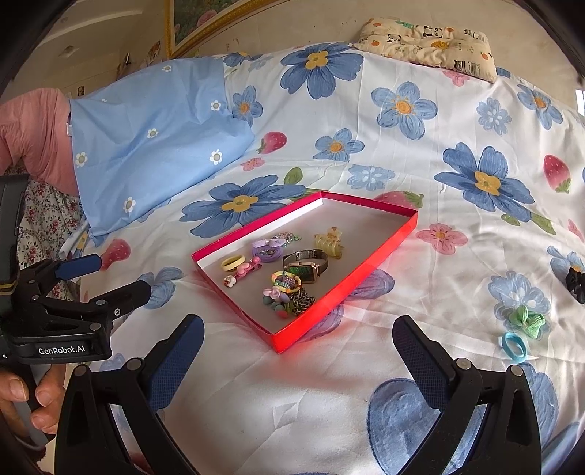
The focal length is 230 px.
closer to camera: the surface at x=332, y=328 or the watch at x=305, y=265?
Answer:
surface at x=332, y=328
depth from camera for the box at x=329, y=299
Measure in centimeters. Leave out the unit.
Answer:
20.3
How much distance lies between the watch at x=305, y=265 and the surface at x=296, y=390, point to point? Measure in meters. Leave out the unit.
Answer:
0.141
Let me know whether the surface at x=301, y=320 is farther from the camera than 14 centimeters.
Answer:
yes
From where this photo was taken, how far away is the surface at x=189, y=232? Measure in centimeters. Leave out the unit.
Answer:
40.7
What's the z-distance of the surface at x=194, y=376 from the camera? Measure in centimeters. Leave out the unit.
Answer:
15.1
